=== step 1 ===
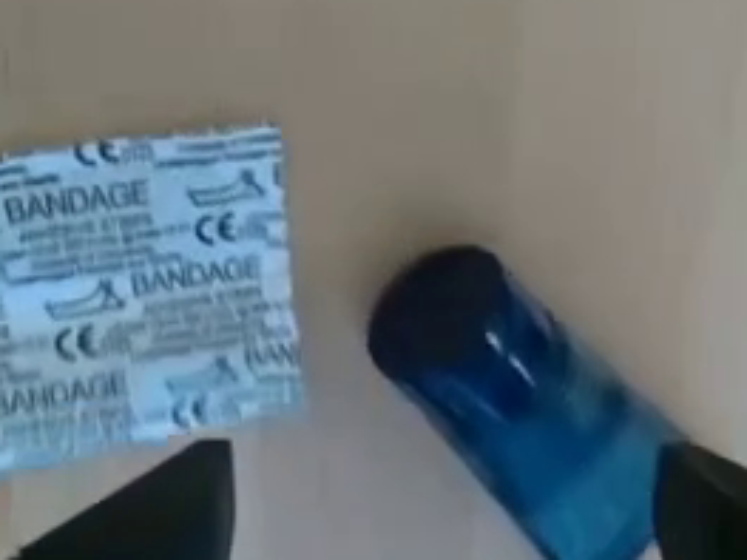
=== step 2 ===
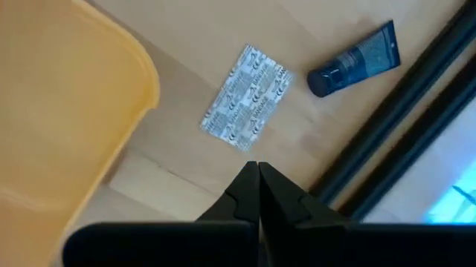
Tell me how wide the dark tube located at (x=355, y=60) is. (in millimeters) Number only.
33
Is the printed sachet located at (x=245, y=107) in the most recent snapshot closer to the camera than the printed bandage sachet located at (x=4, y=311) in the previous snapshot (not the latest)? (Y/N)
N
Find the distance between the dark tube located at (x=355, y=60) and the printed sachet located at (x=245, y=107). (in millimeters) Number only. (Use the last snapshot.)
110
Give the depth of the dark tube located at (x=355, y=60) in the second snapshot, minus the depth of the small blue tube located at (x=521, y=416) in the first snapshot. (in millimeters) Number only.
45
